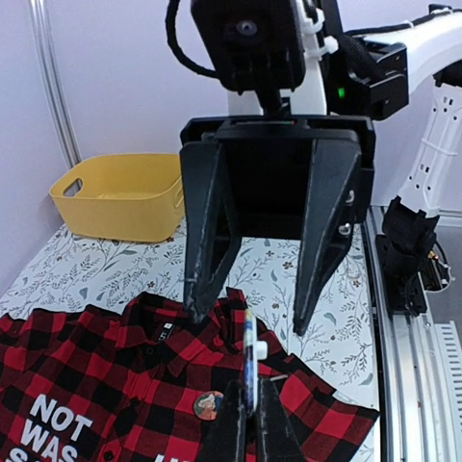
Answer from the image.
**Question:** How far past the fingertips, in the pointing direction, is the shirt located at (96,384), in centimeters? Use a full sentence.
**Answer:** The axial distance from the jaws to the shirt is 19.7 cm.

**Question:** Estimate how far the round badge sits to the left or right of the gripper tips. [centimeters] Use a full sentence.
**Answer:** The lateral offset of the round badge from the gripper fingertips is 5.2 cm left.

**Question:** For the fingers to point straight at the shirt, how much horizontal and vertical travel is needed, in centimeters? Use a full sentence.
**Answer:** The horizontal and vertical correction to target the shirt is 21.8 cm left and 28.5 cm down.

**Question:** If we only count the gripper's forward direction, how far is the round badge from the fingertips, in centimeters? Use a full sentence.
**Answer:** The gripper's remaining advance to be level with the round badge is 17.6 cm.

